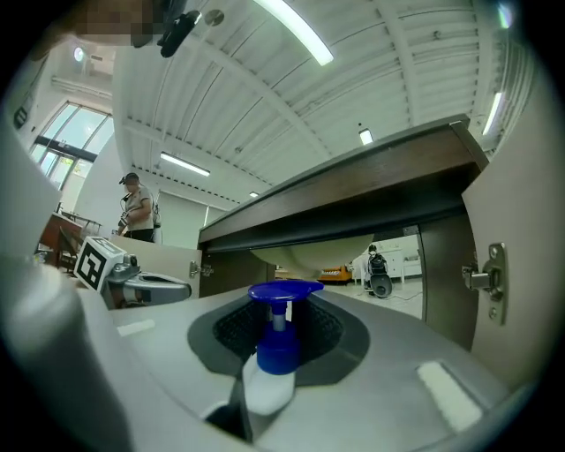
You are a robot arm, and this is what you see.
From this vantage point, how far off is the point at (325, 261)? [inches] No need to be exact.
13 in, roughly.
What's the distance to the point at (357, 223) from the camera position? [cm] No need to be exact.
Maybe 17 cm.
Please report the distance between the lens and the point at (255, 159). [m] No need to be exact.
Somewhere near 2.99 m.
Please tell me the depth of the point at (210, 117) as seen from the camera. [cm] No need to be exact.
Somewhere near 184 cm.
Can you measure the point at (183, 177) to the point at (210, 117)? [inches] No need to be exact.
Close to 97 in.
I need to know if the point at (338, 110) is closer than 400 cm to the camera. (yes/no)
yes
